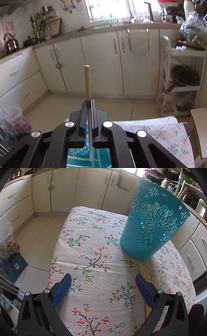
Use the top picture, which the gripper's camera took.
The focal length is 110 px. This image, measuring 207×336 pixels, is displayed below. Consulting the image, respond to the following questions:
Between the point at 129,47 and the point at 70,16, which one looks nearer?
the point at 129,47

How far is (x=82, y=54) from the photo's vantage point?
1044mm

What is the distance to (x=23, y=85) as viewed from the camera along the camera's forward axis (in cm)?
106.6

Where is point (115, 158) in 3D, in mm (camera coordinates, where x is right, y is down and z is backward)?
(9, 43, -51)

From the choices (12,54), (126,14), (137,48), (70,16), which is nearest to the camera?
(137,48)

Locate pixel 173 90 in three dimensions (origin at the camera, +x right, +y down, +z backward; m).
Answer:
(0.509, 0.051, -0.662)

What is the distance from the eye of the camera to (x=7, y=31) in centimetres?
106.3

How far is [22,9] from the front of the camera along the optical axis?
120.8cm

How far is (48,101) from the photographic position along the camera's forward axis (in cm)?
133.6

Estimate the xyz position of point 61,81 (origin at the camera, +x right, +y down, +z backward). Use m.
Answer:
(-0.532, -0.022, -1.318)

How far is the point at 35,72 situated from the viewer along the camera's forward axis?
124.5cm

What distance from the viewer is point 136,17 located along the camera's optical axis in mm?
1093

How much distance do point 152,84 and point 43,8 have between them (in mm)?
1941

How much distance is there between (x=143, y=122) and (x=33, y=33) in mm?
2031

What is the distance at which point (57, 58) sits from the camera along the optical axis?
1.15 meters

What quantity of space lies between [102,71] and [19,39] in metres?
1.59

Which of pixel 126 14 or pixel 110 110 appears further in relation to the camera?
pixel 126 14

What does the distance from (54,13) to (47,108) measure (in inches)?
57.63

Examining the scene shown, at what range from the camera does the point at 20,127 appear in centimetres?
76.7

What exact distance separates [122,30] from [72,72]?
2.365 ft

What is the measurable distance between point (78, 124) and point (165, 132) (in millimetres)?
375

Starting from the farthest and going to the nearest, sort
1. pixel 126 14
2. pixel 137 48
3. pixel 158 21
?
pixel 126 14 → pixel 158 21 → pixel 137 48

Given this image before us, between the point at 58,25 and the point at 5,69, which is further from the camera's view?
the point at 58,25
